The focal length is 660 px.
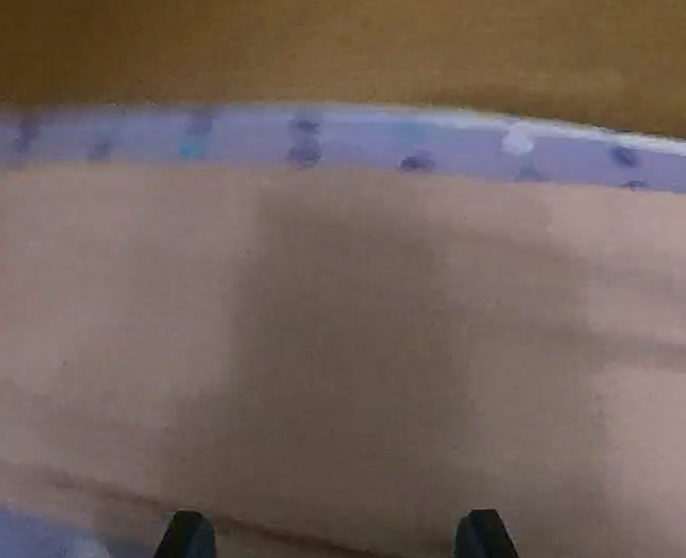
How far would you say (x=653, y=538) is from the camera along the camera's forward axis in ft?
0.411

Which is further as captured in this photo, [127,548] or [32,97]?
[32,97]

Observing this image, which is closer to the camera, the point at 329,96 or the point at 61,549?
the point at 61,549

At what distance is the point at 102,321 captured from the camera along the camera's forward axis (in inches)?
6.73

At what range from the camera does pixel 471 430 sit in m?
0.145

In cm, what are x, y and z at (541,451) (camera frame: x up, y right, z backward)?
(-3.8, 4.5, -14.1)

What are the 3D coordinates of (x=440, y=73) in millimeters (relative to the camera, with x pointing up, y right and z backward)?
(69, 32, -212)

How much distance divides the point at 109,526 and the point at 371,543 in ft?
0.202

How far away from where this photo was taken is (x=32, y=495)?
0.145 m

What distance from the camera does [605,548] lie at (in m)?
0.125

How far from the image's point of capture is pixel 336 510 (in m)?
0.137

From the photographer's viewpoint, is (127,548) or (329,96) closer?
(127,548)

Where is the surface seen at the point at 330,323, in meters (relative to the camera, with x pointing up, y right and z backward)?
(-0.011, -0.003, -0.165)

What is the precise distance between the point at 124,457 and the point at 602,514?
0.113 meters

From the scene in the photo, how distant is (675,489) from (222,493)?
105 millimetres

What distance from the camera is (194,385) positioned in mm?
157

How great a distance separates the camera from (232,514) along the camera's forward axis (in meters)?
0.138

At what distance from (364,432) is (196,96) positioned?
137 mm

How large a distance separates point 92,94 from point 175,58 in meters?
0.035

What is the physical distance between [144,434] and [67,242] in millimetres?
74

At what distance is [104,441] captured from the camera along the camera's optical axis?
15.2cm
